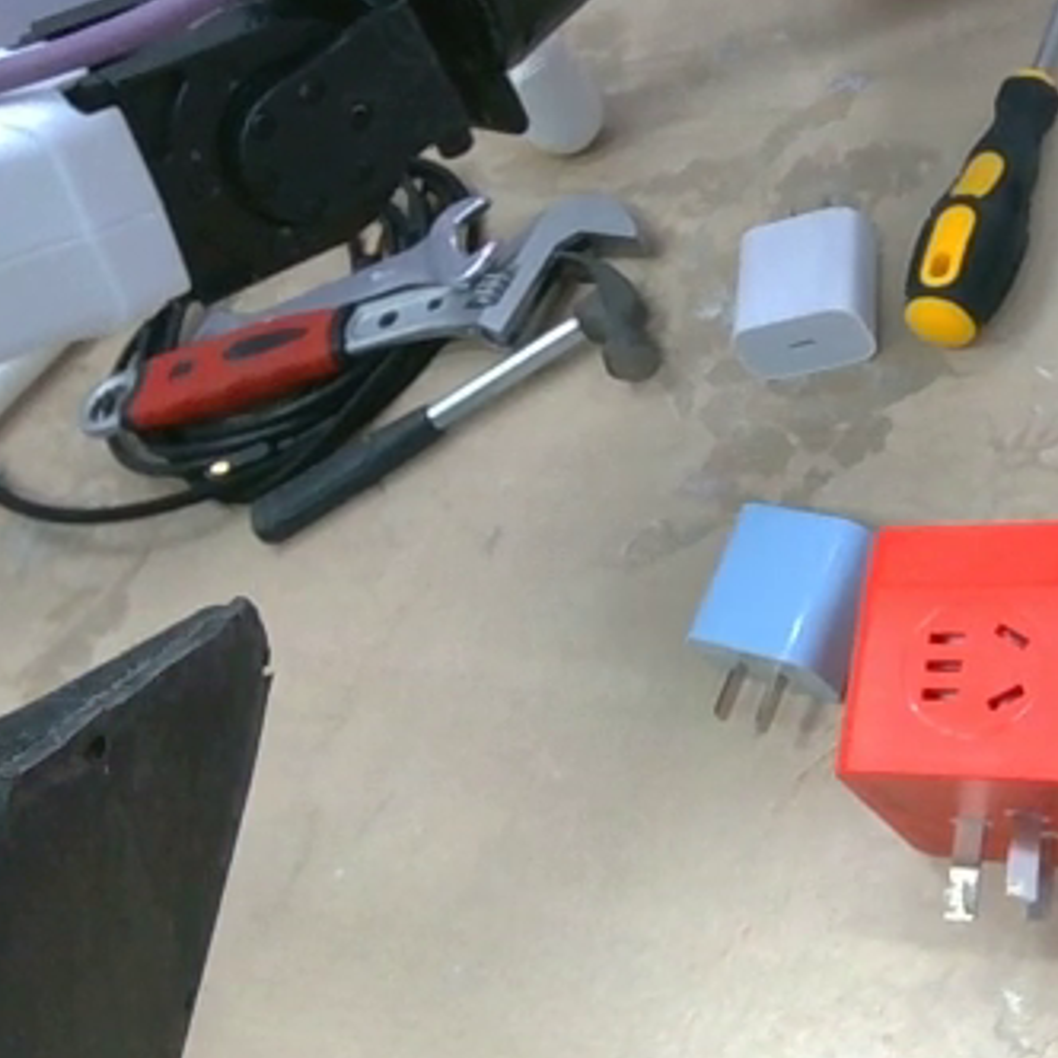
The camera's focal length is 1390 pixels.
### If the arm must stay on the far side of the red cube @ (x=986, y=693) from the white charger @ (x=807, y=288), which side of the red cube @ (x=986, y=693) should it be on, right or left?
right

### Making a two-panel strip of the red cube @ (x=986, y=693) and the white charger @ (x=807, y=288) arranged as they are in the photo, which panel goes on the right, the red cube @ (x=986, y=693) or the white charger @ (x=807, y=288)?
the red cube

